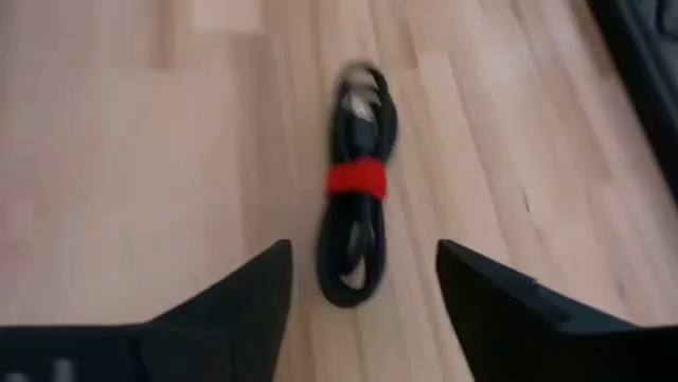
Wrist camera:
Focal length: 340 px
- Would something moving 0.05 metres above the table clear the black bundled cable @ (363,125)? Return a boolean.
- True
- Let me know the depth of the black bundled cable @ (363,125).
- Roughly 0.181 metres.
